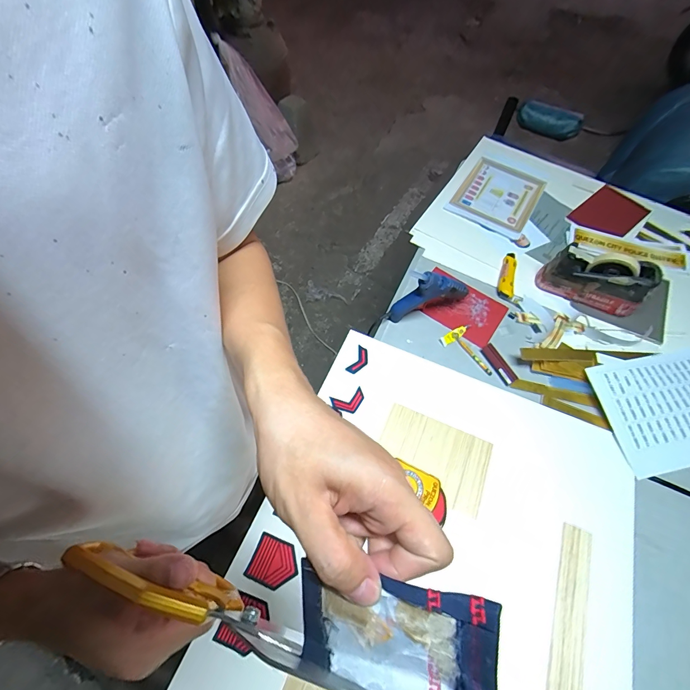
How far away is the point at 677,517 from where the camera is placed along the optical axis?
0.621 m

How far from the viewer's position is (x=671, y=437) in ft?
2.214

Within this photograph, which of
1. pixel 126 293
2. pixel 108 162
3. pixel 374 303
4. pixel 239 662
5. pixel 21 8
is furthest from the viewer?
pixel 374 303

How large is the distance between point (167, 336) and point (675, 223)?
1.319 meters

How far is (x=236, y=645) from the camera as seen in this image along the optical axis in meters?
0.492

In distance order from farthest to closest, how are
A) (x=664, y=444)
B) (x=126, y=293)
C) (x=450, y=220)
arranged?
1. (x=450, y=220)
2. (x=664, y=444)
3. (x=126, y=293)

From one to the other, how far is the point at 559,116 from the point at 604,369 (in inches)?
50.80

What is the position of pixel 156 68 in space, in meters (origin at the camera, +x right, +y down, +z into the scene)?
(-0.097, -0.142, 0.182)

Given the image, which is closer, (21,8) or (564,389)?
(21,8)

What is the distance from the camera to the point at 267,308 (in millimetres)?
296

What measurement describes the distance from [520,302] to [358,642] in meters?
0.796

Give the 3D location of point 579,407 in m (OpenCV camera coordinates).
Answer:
(0.466, 0.125, 0.704)

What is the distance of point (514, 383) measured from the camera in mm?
722

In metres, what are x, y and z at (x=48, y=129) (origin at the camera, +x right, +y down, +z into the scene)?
(-0.130, -0.095, 0.156)

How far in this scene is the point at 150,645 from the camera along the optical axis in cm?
22.2

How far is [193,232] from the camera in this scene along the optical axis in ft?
0.779

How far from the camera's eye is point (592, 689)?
0.495 metres

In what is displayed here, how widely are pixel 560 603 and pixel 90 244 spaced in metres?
0.737

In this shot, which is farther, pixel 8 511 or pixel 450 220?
pixel 450 220

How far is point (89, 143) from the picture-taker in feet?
0.558

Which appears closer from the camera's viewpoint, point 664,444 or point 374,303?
point 664,444

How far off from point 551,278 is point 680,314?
38.6cm

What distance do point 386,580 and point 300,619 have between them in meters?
0.438
